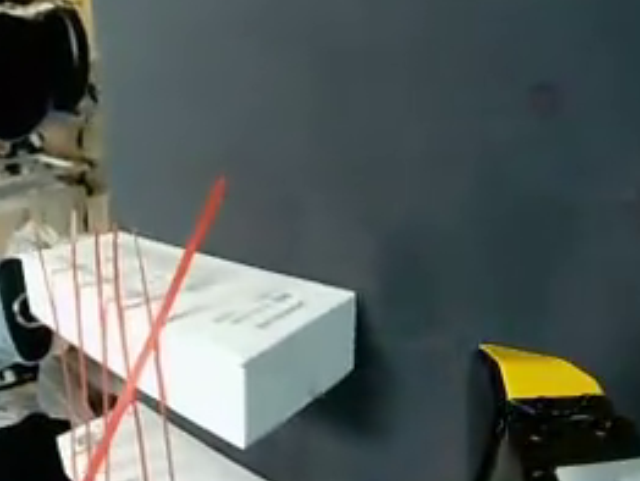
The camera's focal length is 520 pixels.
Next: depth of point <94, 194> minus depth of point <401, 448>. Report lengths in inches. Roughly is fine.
66
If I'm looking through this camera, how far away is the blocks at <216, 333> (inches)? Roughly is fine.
11
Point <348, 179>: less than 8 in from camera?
no
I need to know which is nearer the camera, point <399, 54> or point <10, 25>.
point <399, 54>
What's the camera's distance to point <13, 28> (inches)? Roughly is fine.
46
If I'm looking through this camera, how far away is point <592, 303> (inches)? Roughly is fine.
10
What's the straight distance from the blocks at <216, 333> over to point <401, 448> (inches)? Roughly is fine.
7
